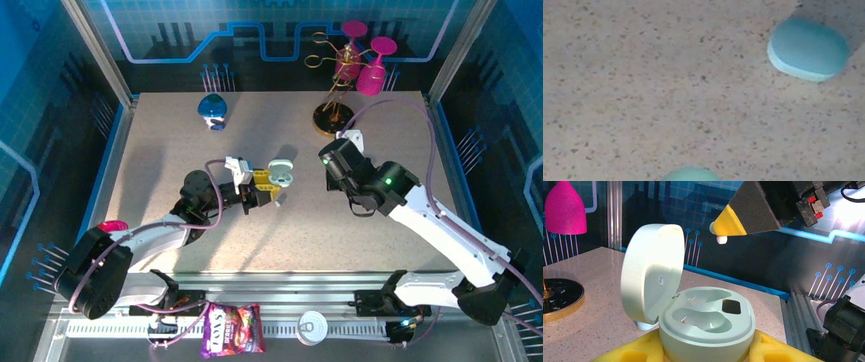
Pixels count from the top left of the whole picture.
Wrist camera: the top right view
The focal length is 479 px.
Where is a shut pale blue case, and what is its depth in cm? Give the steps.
Position in the image: (808, 49)
Opposite edges: (768, 39), (847, 61)
Size in the image = sqrt((847 - 768)**2 + (61 - 39)**2) = 82 px
Actual size ~ 6.0 cm
Depth = focal length * actual size / size in the image = 479 * 6.0 / 82 = 35.0 cm
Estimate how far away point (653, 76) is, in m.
0.37
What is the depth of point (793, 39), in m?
0.36
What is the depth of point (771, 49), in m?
0.36
